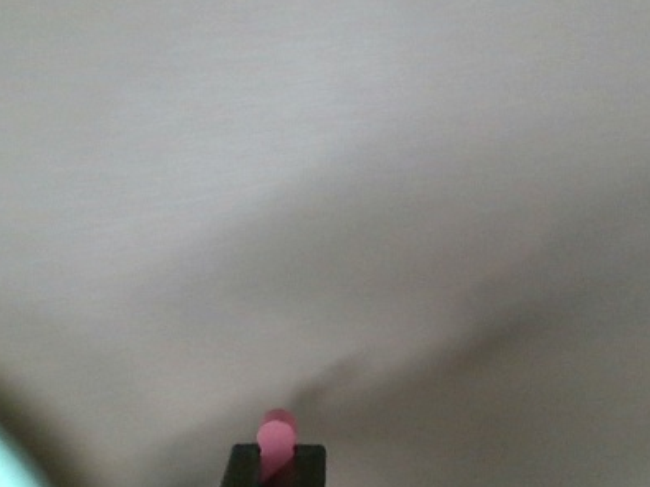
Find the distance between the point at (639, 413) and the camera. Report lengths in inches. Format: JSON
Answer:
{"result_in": 8.2}
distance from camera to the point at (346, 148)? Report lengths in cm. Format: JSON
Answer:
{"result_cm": 20.2}
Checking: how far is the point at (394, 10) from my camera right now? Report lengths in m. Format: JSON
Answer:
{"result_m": 0.197}
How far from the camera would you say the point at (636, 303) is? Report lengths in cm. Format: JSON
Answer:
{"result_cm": 20.5}
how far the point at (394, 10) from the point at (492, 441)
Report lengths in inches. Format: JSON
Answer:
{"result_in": 5.6}
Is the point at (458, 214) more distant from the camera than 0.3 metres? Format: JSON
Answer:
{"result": false}
